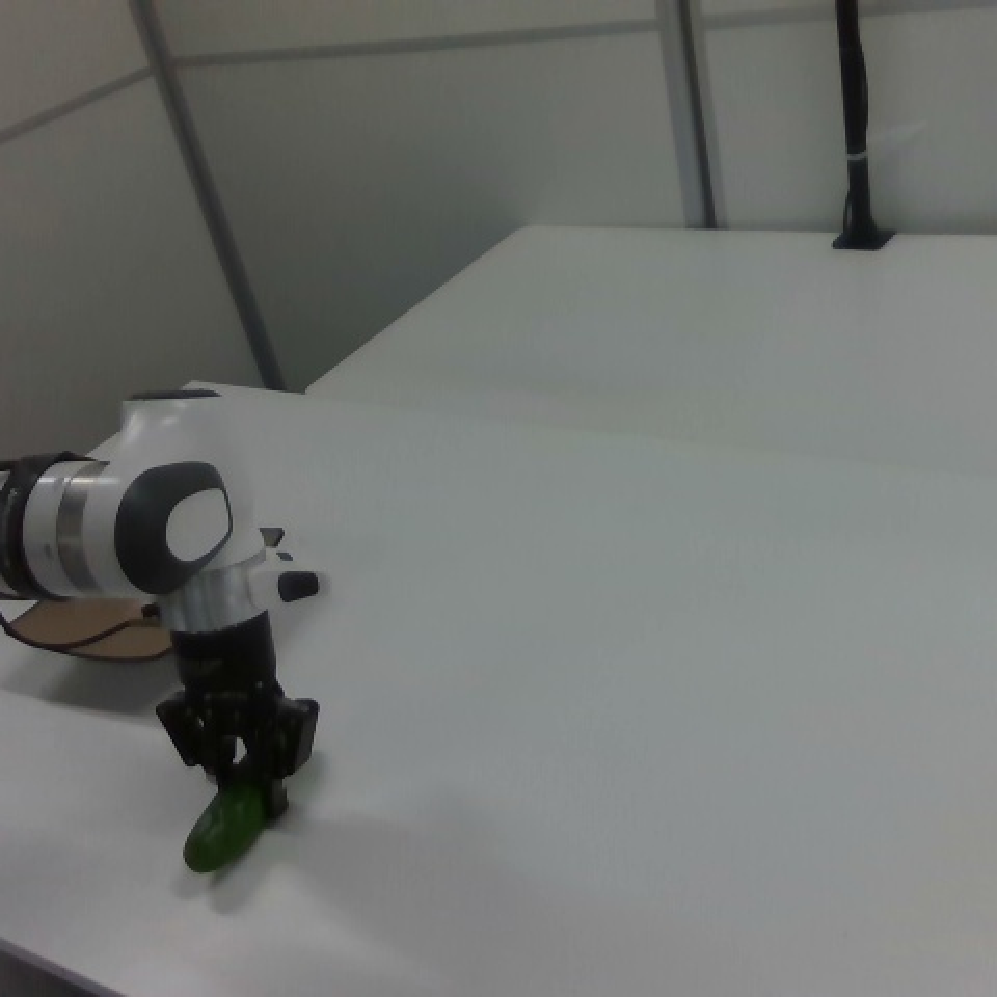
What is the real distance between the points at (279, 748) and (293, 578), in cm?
15.2
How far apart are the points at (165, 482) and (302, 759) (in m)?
0.282
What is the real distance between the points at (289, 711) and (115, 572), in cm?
21.3
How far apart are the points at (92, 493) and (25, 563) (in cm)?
7.0
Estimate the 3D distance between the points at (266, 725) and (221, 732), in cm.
4.2
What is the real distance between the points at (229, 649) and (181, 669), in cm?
4.7
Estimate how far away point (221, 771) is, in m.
1.039
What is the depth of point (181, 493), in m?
0.863
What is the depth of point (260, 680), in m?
0.990
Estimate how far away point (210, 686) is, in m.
0.974
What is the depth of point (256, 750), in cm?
100.6
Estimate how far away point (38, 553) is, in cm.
84.8
